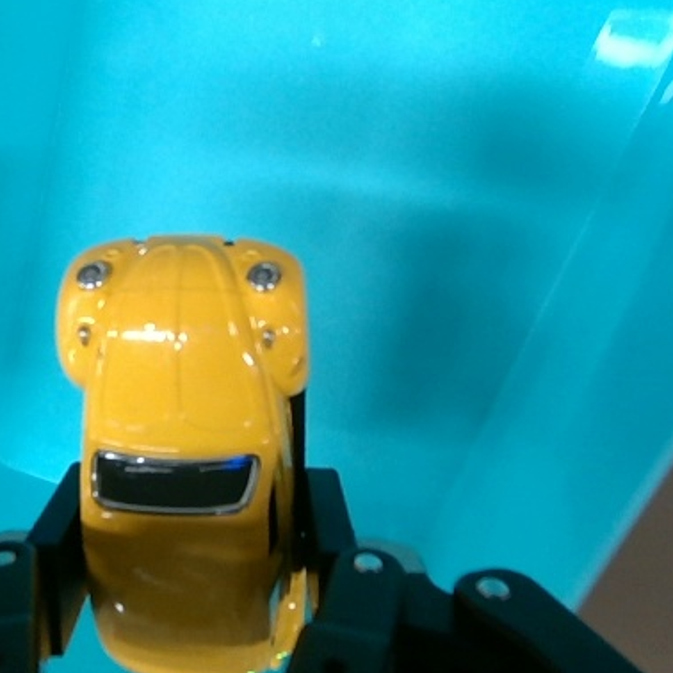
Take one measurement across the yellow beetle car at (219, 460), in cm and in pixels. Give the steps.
Physical span ≈ 4.0 cm
Edge pixels: (82, 460), (296, 460)
Span in pixels = 296 - 82 = 214 px
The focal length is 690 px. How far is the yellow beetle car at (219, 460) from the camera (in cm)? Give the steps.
Depth = focal length × physical span / span in pixels = 690 × 4.0 / 214 = 12.9 cm
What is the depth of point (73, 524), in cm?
13.3
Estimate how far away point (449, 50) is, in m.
0.26
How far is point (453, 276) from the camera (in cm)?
29.1
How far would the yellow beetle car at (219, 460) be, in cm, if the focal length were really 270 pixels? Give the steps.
Depth = focal length × physical span / span in pixels = 270 × 4.0 / 214 = 5.0 cm
